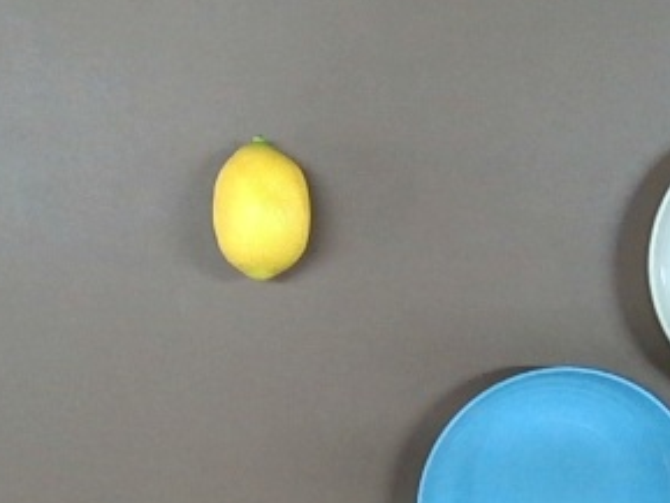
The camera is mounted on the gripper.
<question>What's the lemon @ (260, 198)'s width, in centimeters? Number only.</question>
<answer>6.0</answer>
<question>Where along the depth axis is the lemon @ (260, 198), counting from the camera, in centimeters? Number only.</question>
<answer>56.1</answer>
